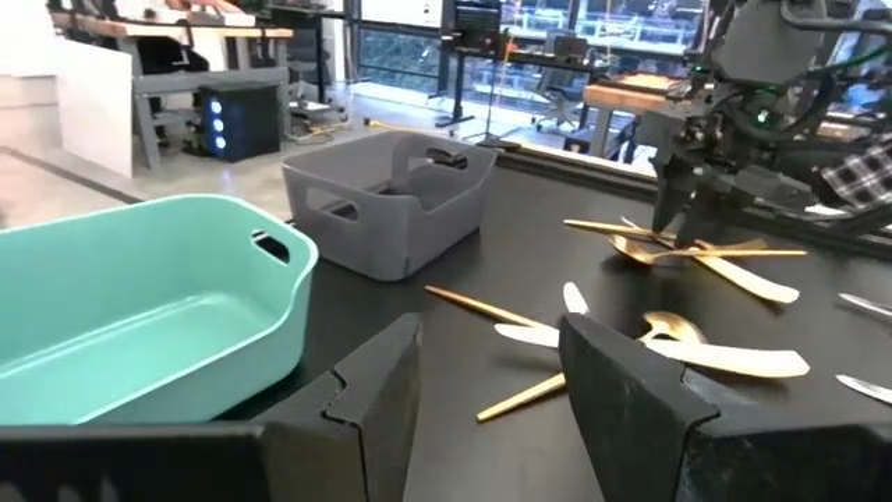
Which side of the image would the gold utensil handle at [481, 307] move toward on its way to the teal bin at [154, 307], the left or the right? Left.
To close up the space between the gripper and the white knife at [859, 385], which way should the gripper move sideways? Right.
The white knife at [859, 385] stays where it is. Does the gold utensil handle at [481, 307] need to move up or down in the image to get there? Down.
